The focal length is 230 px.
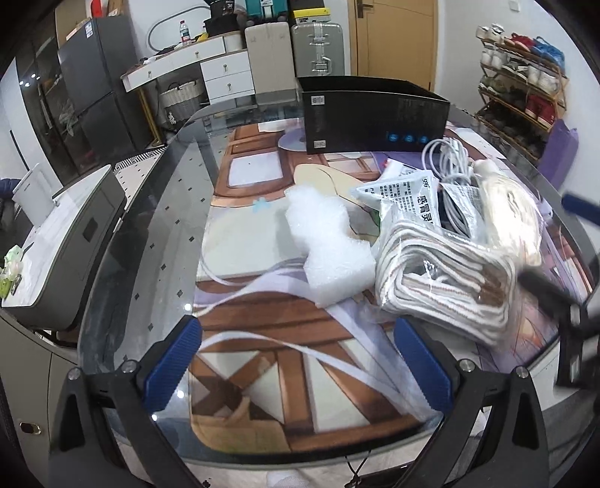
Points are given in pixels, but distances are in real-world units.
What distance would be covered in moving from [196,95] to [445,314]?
1919 mm

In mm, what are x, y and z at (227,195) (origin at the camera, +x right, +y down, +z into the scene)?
(-67, -52, 208)

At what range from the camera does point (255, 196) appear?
0.664 ft

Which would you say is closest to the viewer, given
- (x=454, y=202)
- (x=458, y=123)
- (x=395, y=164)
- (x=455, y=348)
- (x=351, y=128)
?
(x=455, y=348)

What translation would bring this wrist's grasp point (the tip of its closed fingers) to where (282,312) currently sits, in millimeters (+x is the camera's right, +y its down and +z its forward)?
(-9, 2, 1)

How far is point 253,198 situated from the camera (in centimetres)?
20.1

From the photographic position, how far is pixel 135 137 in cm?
139.7

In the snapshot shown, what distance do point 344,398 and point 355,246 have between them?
0.268 ft

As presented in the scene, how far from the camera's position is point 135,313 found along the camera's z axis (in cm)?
14.0

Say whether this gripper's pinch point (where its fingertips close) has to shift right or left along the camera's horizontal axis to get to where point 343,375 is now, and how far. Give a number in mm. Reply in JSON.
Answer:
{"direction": "right", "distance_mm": 24}

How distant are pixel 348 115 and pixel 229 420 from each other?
270mm

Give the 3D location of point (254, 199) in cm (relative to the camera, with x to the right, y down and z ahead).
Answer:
(-3.9, -4.4, 19.9)

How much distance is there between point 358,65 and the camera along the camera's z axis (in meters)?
1.56

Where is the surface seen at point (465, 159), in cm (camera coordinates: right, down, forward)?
(16.1, -8.7, 16.8)

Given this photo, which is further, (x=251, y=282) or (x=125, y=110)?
(x=125, y=110)

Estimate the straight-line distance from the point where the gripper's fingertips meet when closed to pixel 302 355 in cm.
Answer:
2.7

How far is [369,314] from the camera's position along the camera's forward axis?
0.12 meters

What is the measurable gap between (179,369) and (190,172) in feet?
0.83

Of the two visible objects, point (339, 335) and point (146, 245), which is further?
point (146, 245)

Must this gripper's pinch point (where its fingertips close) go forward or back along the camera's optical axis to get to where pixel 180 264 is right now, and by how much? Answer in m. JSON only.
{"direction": "forward", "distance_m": 0.032}

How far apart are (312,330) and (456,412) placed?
9.0 cm

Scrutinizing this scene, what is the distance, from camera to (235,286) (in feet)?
0.47

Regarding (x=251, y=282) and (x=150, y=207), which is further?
(x=150, y=207)

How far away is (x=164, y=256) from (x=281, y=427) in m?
0.15

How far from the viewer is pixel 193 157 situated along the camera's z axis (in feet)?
0.95

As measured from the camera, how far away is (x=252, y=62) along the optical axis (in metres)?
1.16

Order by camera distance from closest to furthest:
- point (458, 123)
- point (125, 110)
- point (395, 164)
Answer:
point (395, 164), point (458, 123), point (125, 110)
